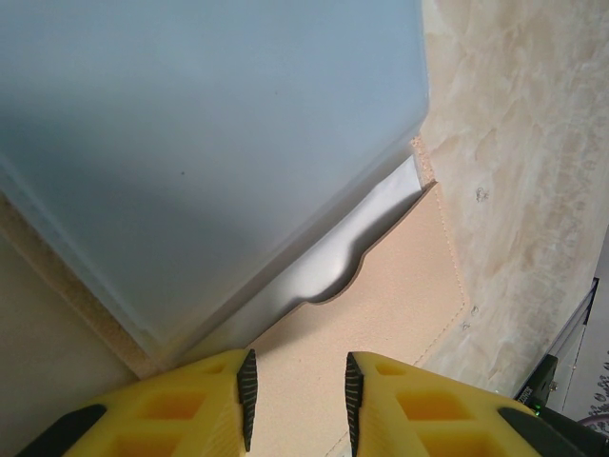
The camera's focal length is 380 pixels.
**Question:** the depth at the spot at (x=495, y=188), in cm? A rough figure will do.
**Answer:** 19 centimeters.

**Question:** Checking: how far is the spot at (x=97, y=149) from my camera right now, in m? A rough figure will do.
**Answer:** 0.06 meters.

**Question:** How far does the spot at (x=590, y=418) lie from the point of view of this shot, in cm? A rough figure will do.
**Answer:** 60 centimeters.

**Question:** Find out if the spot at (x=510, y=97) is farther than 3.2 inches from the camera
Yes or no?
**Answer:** Yes.

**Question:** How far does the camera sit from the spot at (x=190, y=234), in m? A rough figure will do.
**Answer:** 0.08 meters.

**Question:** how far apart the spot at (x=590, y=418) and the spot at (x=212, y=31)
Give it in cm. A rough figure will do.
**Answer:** 80 centimeters.

